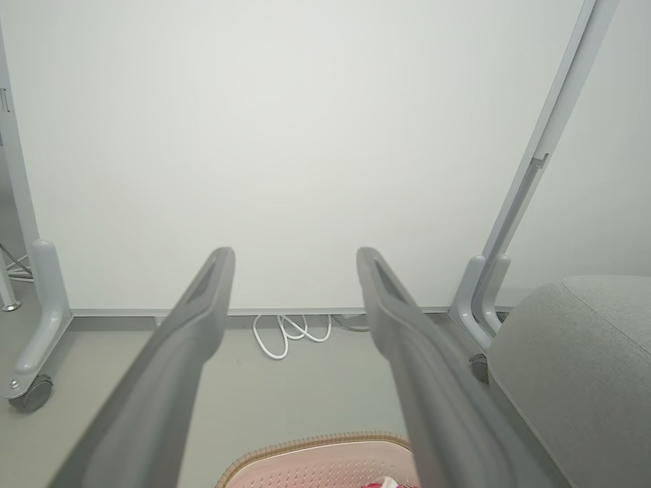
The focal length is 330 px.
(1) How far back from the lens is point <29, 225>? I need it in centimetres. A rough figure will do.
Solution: approximately 56 cm
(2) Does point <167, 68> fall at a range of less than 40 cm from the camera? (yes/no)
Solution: no
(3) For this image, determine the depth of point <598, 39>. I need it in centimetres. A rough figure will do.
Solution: approximately 63 cm
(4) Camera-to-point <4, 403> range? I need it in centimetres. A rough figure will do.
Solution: approximately 54 cm
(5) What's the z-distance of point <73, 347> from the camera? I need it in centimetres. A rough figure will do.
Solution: approximately 67 cm
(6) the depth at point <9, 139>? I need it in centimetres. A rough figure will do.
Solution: approximately 49 cm
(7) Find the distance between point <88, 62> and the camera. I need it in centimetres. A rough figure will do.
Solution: approximately 47 cm
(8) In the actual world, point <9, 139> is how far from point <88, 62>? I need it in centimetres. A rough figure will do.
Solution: approximately 19 cm
